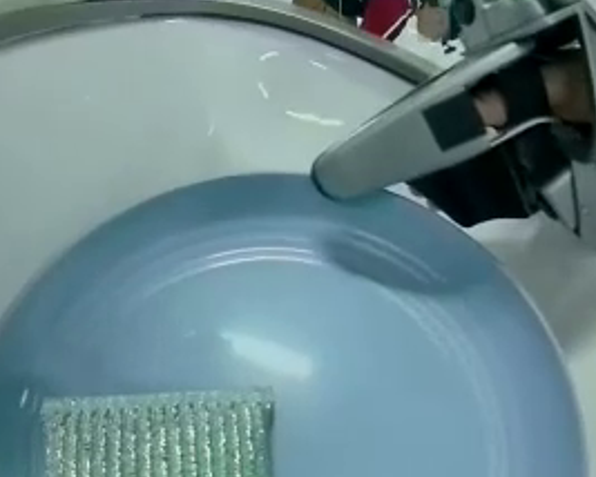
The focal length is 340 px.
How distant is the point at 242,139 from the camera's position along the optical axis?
0.694 feet

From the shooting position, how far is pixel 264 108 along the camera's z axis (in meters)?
0.230

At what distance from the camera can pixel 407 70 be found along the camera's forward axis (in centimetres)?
24.7

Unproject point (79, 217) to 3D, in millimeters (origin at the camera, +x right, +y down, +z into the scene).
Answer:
(-100, -15, 143)

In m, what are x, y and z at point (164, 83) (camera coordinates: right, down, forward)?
(-0.075, -0.096, 0.196)

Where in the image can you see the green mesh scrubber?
(150, 473)

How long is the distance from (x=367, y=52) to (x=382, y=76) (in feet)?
0.068

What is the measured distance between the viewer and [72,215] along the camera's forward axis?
14.1cm

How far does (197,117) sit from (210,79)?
0.116 feet

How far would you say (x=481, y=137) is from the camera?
0.436 feet

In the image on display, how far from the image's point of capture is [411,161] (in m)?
0.143

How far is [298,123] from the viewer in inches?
8.96

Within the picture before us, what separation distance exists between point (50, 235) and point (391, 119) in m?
0.152

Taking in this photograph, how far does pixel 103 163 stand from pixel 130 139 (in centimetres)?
2.3

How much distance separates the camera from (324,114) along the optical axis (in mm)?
238

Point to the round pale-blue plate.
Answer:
(416, 397)
